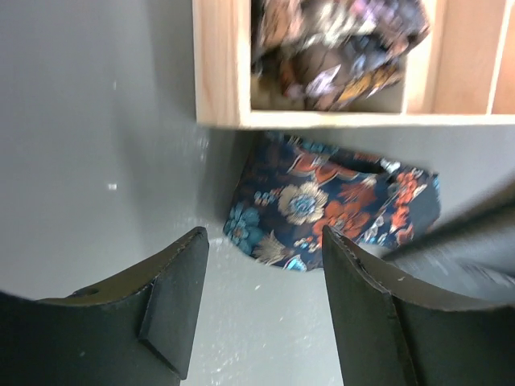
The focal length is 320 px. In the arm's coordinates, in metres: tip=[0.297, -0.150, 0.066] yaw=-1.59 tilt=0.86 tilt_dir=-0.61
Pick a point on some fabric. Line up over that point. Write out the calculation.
Fabric: at (301, 185)
Spot straight below the gripper: (237, 221)
Gap right in the image ≈ 0.023 m
Gap up in the image ≈ 0.021 m
Image right, in the arm's axes = (cos(yaw), sin(yaw)) = (cos(-1.59), sin(-1.59)) = (-0.019, -1.000)
Image up, in the arm's axes = (-sin(yaw), cos(yaw)) = (1.000, -0.019)
Move = gap right · image right + gap up · image up = 0.023 · (-0.019, -1.000) + 0.021 · (1.000, -0.019) = (0.021, -0.023) m
Target = tip + move = (0.297, -0.150) + (0.021, -0.023) = (0.318, -0.173) m
Distance to move = √(0.021² + (-0.023)²) = 0.031 m
Already lined up (within 0.02 m)? 0.031 ≥ 0.02, so no
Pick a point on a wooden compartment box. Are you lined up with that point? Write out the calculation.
Wooden compartment box: at (459, 82)
Spot straight below the gripper: (237, 221)
Gap right in the image ≈ 0.207 m
Gap up in the image ≈ 0.087 m
Image right, in the arm's axes = (cos(yaw), sin(yaw)) = (cos(-1.59), sin(-1.59)) = (-0.019, -1.000)
Image up, in the arm's axes = (-sin(yaw), cos(yaw)) = (1.000, -0.019)
Move = gap right · image right + gap up · image up = 0.207 · (-0.019, -1.000) + 0.087 · (1.000, -0.019) = (0.083, -0.209) m
Target = tip + move = (0.297, -0.150) + (0.083, -0.209) = (0.380, -0.359) m
Distance to move = √(0.083² + (-0.209)²) = 0.225 m
Lined up (within 0.02 m)? 0.225 ≥ 0.02, so no
